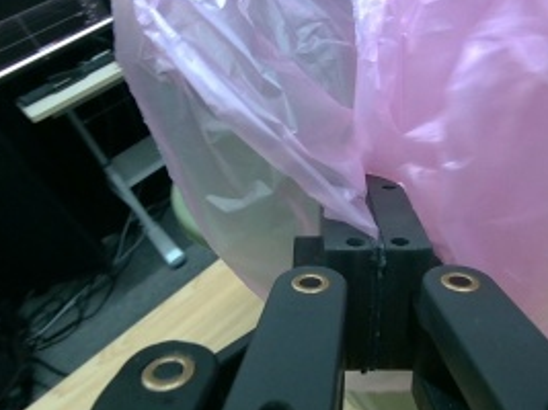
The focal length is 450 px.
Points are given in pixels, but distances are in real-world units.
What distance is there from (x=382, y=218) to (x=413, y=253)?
14mm

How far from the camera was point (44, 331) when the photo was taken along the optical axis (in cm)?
179.2

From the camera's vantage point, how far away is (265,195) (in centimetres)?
11.3

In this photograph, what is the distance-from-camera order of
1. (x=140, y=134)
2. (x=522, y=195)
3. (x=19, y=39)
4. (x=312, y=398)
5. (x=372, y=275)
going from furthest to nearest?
(x=140, y=134), (x=19, y=39), (x=522, y=195), (x=372, y=275), (x=312, y=398)

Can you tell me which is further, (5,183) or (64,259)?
(64,259)

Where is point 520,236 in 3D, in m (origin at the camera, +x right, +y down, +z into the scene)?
(0.069, 0.009, 0.118)

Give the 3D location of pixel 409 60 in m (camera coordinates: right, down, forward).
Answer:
(0.038, -0.040, 0.120)

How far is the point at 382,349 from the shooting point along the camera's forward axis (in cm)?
8.8

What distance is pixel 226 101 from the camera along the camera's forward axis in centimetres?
9.7

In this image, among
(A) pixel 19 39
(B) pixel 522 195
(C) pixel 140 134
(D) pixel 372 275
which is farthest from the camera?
(C) pixel 140 134

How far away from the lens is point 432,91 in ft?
0.400

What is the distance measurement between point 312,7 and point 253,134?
0.153 feet

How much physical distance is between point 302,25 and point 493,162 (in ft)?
0.206

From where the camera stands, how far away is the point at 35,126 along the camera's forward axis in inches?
68.02

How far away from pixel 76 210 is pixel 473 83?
181.3cm

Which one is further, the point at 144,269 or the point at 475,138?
the point at 144,269

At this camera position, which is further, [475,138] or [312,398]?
[475,138]

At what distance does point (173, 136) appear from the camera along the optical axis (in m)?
0.113

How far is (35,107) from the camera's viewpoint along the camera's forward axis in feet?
4.889

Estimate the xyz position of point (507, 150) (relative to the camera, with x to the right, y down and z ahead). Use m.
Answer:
(0.064, -0.015, 0.115)

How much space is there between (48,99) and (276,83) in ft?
5.333

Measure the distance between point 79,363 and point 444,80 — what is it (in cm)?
170.9

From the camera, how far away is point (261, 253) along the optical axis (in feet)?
0.419
